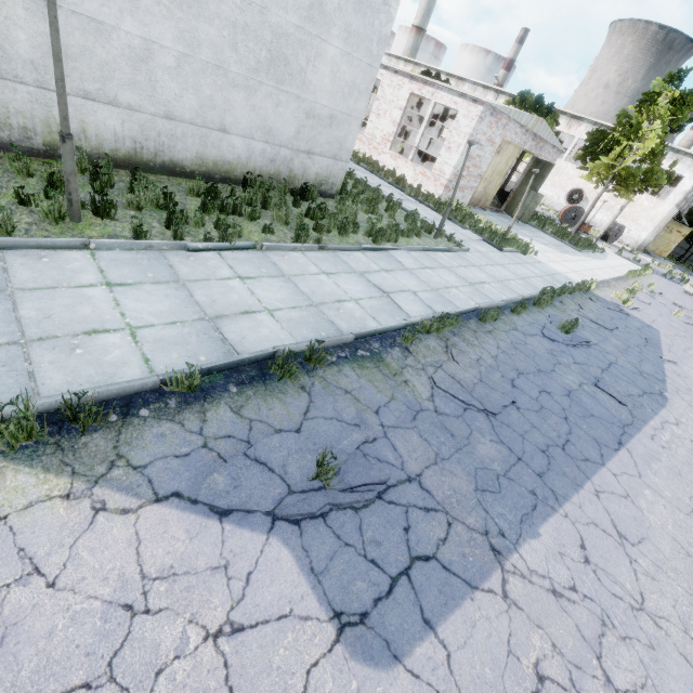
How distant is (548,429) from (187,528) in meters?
5.59

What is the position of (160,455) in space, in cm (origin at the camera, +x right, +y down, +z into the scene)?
(-176, 103, 328)

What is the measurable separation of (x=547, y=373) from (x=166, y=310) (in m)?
7.46

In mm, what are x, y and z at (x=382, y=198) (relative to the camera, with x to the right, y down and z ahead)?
(1502, -6119, 14344)

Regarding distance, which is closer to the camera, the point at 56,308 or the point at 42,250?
the point at 56,308

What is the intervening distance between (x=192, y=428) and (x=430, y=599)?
2801 mm

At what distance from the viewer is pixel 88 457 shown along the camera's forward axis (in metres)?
3.05

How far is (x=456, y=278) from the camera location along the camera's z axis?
10344mm

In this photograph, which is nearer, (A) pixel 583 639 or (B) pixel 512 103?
(A) pixel 583 639

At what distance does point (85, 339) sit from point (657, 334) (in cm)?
1799

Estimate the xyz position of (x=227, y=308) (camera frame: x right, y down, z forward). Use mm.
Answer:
(-1850, -600, 5406)

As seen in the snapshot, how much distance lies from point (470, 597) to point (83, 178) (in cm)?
959

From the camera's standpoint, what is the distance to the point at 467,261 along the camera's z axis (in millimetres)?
12242

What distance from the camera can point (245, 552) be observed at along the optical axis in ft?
9.50

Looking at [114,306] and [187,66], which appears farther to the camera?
[187,66]

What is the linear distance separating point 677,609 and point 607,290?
1674 cm

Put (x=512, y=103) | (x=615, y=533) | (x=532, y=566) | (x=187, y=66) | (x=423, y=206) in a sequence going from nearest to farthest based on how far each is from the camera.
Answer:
(x=532, y=566) → (x=615, y=533) → (x=187, y=66) → (x=423, y=206) → (x=512, y=103)

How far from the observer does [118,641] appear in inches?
88.8

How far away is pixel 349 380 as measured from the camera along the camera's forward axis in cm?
506

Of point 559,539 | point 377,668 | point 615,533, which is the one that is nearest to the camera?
point 377,668

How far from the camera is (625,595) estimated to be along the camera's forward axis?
3.85 metres

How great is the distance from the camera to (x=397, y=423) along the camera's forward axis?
471 cm

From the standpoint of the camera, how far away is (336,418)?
14.1 ft
